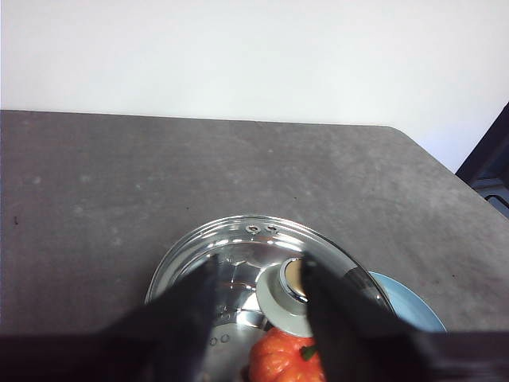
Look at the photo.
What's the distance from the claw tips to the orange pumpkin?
The gap from the gripper tips to the orange pumpkin is around 9.2 in.
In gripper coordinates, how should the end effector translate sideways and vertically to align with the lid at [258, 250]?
Aligning the claw with the lid at [258, 250] in the end effector's frame takes 0.1 in to the left and 5.2 in down.
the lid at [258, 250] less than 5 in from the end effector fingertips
No.
